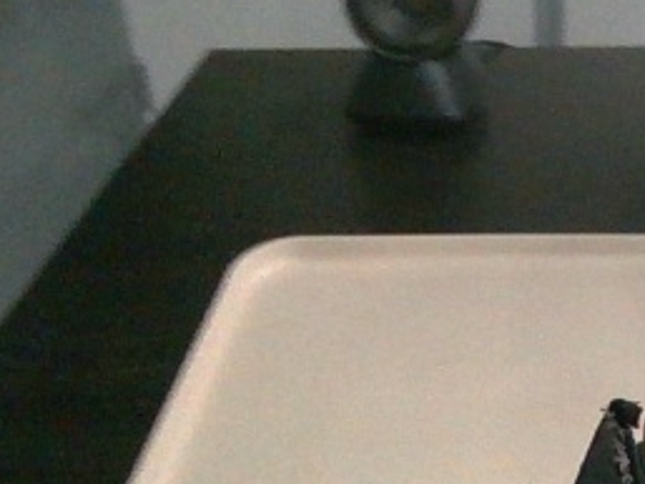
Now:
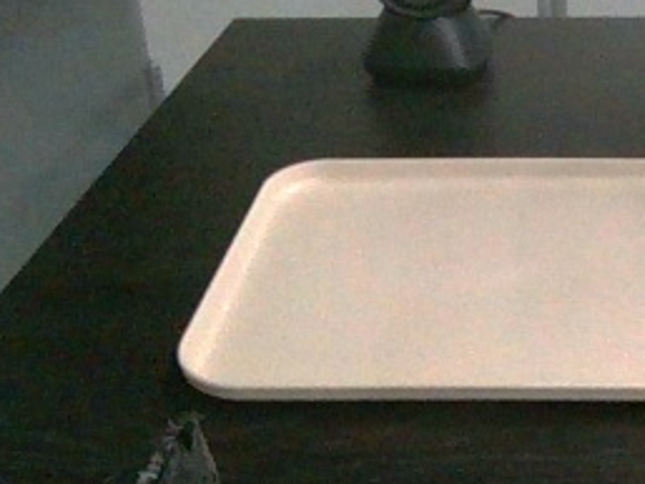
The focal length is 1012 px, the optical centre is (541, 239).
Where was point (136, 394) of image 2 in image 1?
out of view
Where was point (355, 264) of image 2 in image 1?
[333, 371]
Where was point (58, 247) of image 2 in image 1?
[4, 347]
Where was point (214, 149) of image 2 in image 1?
[182, 218]
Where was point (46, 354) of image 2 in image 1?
out of view
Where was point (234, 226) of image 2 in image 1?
[200, 320]
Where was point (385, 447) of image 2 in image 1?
out of view
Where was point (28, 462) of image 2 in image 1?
out of view
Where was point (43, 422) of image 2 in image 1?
out of view
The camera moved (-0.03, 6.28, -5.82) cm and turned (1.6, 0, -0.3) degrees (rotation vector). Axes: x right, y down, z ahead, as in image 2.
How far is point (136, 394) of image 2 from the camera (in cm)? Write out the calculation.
In image 1: out of view, so can't triangulate
Depth by eye ≈ 44.6 cm
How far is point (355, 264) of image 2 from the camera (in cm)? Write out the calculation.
In image 1: (333, 371)
Lens distortion: small
Corrected for the turn = (333, 371) rotated by (-1.6, 0, 0.3) degrees = (331, 399)
Shift in y = 399 − 264 = 135 px
Pixels from centre = 399 − 239 = 160 px
Depth = (focal length × move down − pixels from centre × move ahead) ÷ shift = (1012 × 6.28 − 160 × (-5.82)) ÷ 135 = (6355.36 − (-931.2)) ÷ 135 = 7286.56 ÷ 135 = 54.0 cm
